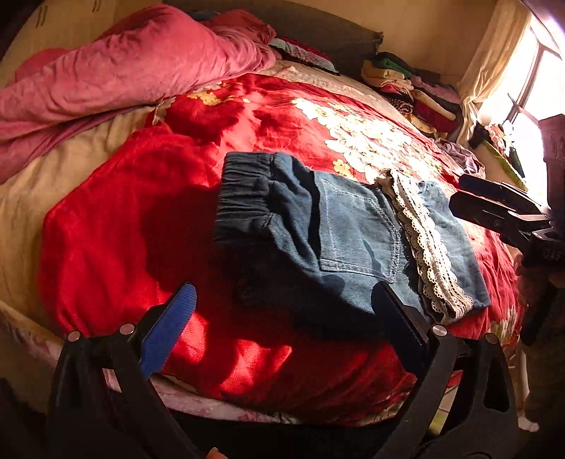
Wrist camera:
- From this vantage point, how far off is the spot at (132, 257)?
(1) 29 millimeters (2) 62 millimeters (3) 133 millimeters (4) 283 millimeters
- 3
- What distance separates the spot at (238, 117) from the camera?
(1) 147 millimeters (2) 277 millimeters (3) 521 millimeters
- 2
- Please report the distance between the lens and the spot at (134, 171).
(1) 87 millimeters (2) 178 millimeters
- 2
- how far away is the spot at (304, 65) from the camera in this shot
(1) 801 millimeters (2) 1301 millimeters (3) 493 millimeters (4) 303 millimeters
- 2
- Any idea how far the spot at (134, 171) is from the spot at (369, 223)?
(1) 245 millimeters (2) 161 millimeters
- 1
- Is the gap between the camera and the spot at (369, 223) smaller than 400 millimeters?
(1) No (2) Yes
- 2
- Looking at this photo, what's the depth of the spot at (398, 145)?
(1) 278 millimeters (2) 705 millimeters (3) 175 millimeters (4) 443 millimeters
- 4
